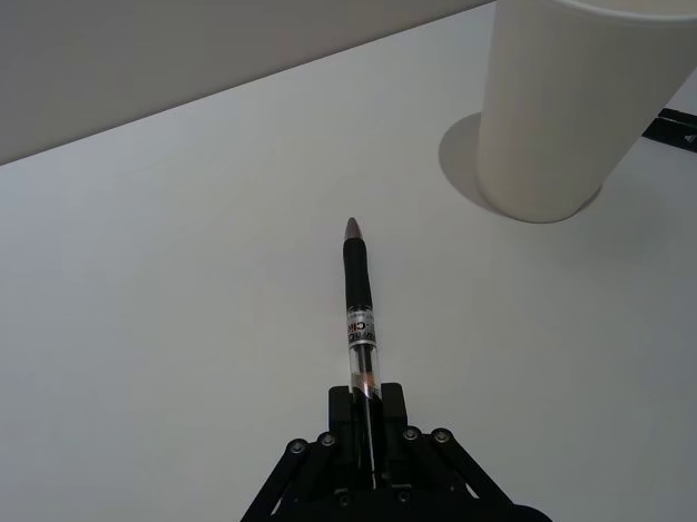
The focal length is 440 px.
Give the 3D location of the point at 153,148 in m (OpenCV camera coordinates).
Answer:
(-0.115, -0.066, 0.256)

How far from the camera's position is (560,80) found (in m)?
0.15

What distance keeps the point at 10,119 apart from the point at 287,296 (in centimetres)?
18.8

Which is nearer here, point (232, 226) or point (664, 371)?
point (664, 371)

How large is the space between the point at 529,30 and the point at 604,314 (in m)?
0.12

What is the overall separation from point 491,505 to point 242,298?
0.435ft

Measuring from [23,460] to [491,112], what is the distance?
23.5 centimetres

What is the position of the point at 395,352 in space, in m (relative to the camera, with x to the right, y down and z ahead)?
(0.020, 0.039, 0.187)

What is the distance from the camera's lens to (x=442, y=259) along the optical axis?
0.21 metres

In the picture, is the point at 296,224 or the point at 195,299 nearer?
the point at 195,299

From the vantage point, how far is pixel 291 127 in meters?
0.27

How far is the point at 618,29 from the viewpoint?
13.2 centimetres

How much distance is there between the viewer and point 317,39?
30.1 cm

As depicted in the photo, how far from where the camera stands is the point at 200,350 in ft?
0.62

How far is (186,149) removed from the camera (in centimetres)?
25.5

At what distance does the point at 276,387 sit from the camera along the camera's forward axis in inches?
7.06

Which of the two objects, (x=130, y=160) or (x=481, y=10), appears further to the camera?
(x=481, y=10)
